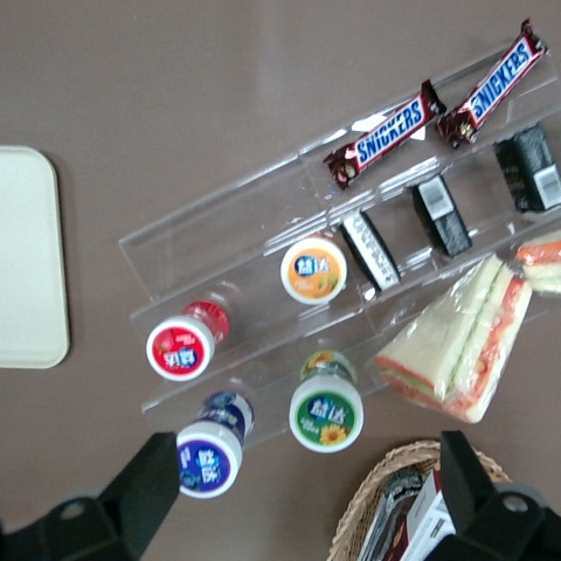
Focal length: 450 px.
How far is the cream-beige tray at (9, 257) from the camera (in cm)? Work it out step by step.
True size ~ 27.2 cm
Opposite edges: (16, 146), (16, 368)
Size in pixels = 368 - 146 = 222 px
Depth = focal length * true size / size in pixels = 450 * 27.2 / 222 = 55.1 cm
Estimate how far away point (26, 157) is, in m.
0.520
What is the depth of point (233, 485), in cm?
59.3
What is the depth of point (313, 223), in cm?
53.2
